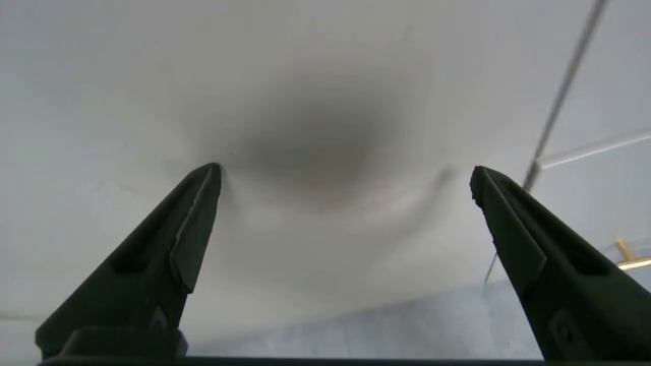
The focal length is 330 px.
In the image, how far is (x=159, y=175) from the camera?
13.3 centimetres

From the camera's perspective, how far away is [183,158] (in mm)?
126

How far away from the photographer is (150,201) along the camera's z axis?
0.15 metres
